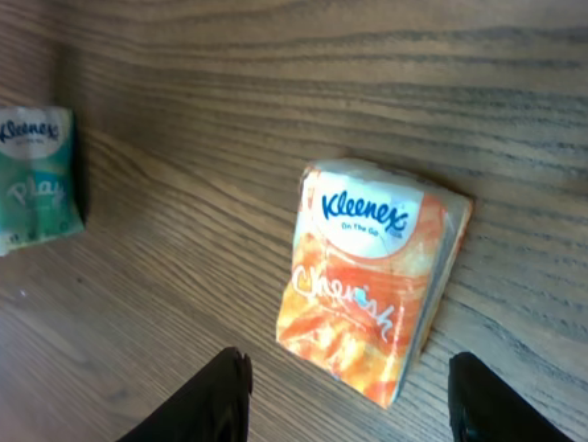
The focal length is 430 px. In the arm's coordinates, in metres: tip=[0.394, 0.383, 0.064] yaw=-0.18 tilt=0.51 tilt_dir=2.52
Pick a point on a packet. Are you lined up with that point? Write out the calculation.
Packet: at (382, 221)
Spot straight below the gripper: (424, 301)
Error right in the image ≈ -0.013 m
Error up in the image ≈ 0.024 m
Image right, in the arm's axes = (cos(yaw), sin(yaw)) = (cos(-0.18), sin(-0.18)) = (0.984, -0.179)
Image up, in the arm's axes = (-sin(yaw), cos(yaw)) = (0.179, 0.984)
Move = error right · image right + error up · image up = -0.013 · (0.984, -0.179) + 0.024 · (0.179, 0.984) = (-0.008, 0.026) m
Goal = tip + move = (0.394, 0.383) + (-0.008, 0.026) = (0.386, 0.409) m
Distance to move = √((-0.008)² + 0.026²) = 0.027 m
Lined up (within 0.02 m)? 0.027 ≥ 0.02, so no
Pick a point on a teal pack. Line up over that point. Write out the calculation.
Teal pack: at (12, 142)
Spot straight below the gripper: (424, 301)
Error right in the image ≈ -0.215 m
Error up in the image ≈ 0.042 m
Image right, in the arm's axes = (cos(yaw), sin(yaw)) = (cos(-0.18), sin(-0.18)) = (0.984, -0.179)
Image up, in the arm's axes = (-sin(yaw), cos(yaw)) = (0.179, 0.984)
Move = error right · image right + error up · image up = -0.215 · (0.984, -0.179) + 0.042 · (0.179, 0.984) = (-0.204, 0.080) m
Goal = tip + move = (0.394, 0.383) + (-0.204, 0.080) = (0.190, 0.463) m
Distance to move = √((-0.204)² + 0.080²) = 0.219 m
Lined up before the move (within 0.02 m)? 0.219 ≥ 0.02, so no
